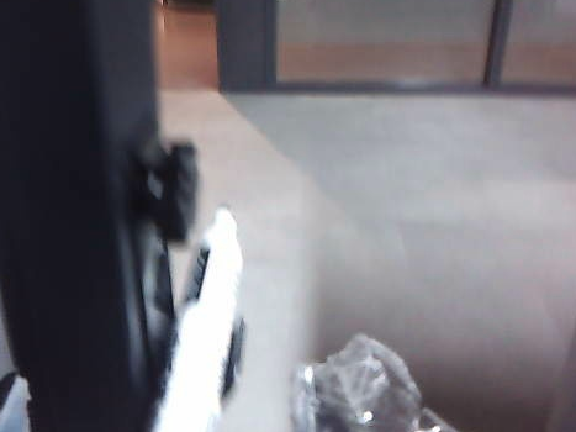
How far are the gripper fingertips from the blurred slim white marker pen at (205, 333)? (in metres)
approximately 0.045 m
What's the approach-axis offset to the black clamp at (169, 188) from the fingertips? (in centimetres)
approximately 3.2 cm
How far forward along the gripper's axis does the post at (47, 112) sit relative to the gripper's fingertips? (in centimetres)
approximately 2.7 cm
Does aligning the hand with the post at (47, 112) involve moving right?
no
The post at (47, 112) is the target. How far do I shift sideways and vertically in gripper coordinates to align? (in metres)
left: 0.022 m, then up: 0.036 m
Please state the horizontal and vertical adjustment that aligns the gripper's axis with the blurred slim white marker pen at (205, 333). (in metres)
right: 0.006 m, then down: 0.029 m
